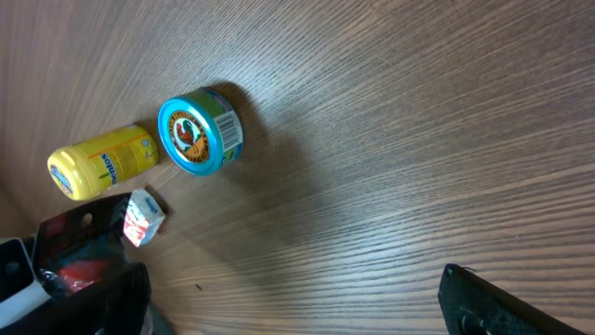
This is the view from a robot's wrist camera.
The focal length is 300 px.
Measured from the fingertips, the yellow bottle near (94, 164) is 10.7 inches away.
To aim the arm at the small printed barcode near (226, 120), jog it 2.3 inches to the left and 0.1 inches up.
The along-axis distance from the fingertips to the container near (201, 134) works out to 6.6 inches.
